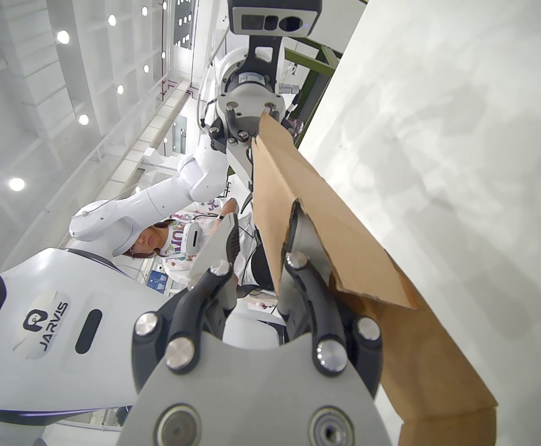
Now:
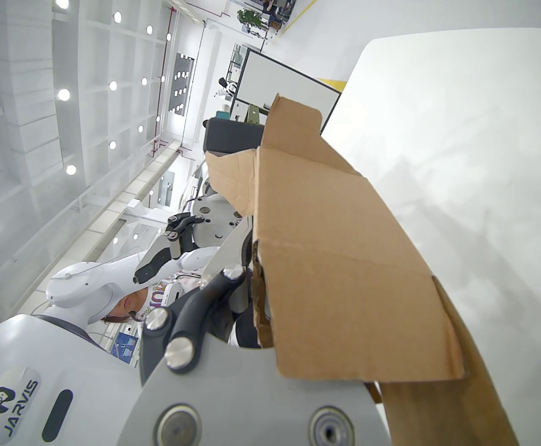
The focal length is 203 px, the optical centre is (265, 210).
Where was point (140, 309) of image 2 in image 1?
[164, 246]
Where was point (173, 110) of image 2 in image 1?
[179, 44]
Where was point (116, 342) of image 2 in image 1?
[150, 278]
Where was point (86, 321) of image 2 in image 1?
[110, 253]
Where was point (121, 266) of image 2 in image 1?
[132, 201]
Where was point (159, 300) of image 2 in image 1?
[180, 239]
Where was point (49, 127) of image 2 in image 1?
[55, 75]
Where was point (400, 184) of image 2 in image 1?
[434, 96]
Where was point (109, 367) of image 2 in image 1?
[134, 291]
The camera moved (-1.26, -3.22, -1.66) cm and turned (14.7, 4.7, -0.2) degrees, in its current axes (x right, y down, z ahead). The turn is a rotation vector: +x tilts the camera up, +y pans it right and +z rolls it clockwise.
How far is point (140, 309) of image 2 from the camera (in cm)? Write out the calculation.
In image 1: (164, 246)
Lens distortion: small
Corrected for the turn = (164, 246) rotated by (-14.7, -4.7, 0.2) degrees = (132, 307)
Disparity in x = 132 - 140 = -8 px, too small to triangulate
Depth by eye ≈ 84.4 cm
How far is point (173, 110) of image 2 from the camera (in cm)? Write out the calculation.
In image 1: (179, 44)
Lens distortion: too large to triangulate
Depth by eye ≈ 597.9 cm
